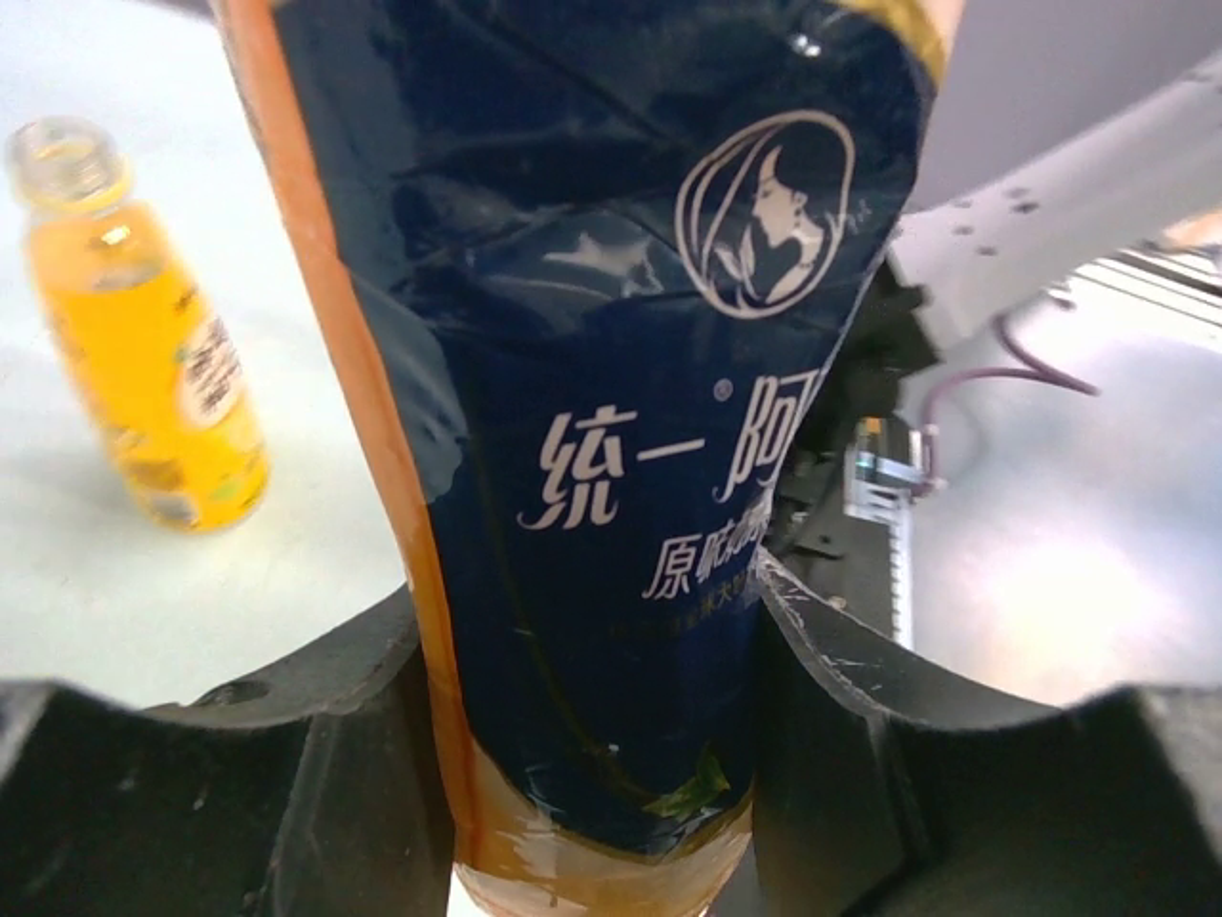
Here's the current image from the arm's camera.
Operator: How wide should I open the fingers to get around the shorter orange bottle located at (146, 352)?
Robot: ~57 mm
